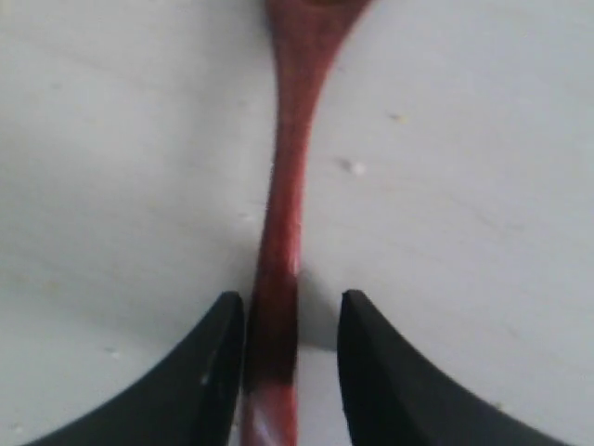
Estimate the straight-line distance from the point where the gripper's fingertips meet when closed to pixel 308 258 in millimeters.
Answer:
18

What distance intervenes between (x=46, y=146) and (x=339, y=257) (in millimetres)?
86

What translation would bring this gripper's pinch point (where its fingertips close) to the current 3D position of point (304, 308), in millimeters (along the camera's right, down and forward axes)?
(3, -3, 7)

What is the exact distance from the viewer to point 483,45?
4.93 inches

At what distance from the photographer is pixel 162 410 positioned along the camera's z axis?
6.7 cm

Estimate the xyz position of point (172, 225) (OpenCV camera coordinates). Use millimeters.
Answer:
(-34, 6, 126)

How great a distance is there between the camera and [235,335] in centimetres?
10.1

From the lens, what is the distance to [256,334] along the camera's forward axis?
0.119 meters

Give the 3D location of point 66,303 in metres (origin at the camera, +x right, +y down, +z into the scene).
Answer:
(-0.063, 0.027, 0.127)

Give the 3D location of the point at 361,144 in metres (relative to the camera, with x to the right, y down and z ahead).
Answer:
(0.018, -0.016, 0.126)

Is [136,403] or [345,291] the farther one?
[345,291]

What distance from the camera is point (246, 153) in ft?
0.414

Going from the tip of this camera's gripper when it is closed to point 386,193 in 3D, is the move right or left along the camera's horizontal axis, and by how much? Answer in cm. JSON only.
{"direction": "right", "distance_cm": 2.6}

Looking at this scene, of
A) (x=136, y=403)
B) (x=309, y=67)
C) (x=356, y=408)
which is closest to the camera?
(x=136, y=403)

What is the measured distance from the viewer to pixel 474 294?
12.8 centimetres

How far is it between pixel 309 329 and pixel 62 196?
77 mm

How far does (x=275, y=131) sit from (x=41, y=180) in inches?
2.57

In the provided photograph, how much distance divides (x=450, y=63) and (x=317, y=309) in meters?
0.077

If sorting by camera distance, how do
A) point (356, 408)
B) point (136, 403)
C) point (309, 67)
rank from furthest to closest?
point (309, 67) → point (356, 408) → point (136, 403)

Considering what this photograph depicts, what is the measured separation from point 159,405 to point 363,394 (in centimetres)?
4.2

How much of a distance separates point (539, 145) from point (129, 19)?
11.7cm

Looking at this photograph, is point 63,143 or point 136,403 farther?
point 63,143

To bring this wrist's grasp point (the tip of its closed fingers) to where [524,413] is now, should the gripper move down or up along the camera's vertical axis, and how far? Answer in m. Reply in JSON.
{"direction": "down", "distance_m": 0.027}

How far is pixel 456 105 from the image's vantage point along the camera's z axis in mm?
126

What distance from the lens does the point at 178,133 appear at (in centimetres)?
12.6

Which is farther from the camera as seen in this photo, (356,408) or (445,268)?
(445,268)

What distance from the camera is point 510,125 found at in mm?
126
